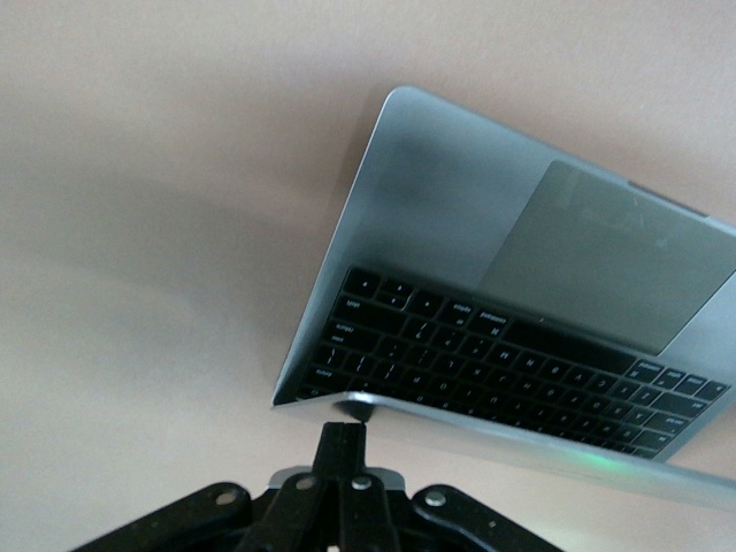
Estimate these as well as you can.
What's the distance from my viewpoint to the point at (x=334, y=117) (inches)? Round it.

about 8 in

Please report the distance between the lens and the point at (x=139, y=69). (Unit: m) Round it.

about 0.19 m

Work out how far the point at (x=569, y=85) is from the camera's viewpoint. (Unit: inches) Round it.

about 8 in

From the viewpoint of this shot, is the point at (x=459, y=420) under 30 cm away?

yes

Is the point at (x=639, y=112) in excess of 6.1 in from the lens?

yes

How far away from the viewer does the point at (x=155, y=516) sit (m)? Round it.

about 0.10 m

